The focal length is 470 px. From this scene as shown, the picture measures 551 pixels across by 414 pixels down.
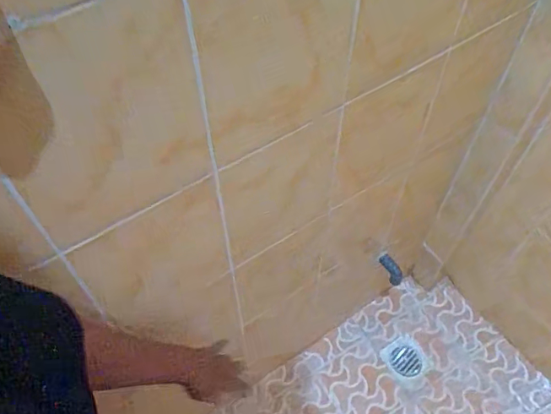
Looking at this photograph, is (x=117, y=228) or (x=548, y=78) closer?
(x=117, y=228)

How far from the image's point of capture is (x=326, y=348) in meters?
1.341

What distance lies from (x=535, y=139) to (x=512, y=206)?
0.221 meters

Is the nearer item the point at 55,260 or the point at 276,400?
the point at 55,260

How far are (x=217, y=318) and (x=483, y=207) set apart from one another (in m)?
0.754

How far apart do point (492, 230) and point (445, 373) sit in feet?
1.358

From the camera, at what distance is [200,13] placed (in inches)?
17.09

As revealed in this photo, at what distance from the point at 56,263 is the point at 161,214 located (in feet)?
0.419

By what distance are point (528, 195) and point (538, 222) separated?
0.074 meters

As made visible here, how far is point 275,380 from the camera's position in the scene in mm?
1268

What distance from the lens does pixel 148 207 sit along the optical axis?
21.16 inches

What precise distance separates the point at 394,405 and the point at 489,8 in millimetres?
994

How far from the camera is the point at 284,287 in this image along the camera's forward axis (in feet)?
3.022

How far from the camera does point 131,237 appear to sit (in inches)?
21.71

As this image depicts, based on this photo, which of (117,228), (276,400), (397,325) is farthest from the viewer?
(397,325)

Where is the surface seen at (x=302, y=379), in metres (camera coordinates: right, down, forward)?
(0.072, 0.465, 1.278)

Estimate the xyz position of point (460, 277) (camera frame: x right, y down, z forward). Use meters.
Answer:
(0.523, 0.200, 1.379)

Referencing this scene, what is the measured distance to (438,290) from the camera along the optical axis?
1.428 meters

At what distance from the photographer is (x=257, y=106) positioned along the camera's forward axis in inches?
22.85

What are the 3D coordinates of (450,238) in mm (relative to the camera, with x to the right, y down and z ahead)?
(474, 86, 1321)

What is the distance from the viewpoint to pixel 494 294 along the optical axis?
1342 mm

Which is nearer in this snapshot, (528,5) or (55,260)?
(55,260)

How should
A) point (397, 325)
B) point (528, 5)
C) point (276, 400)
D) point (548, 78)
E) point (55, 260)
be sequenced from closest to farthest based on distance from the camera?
1. point (55, 260)
2. point (528, 5)
3. point (548, 78)
4. point (276, 400)
5. point (397, 325)
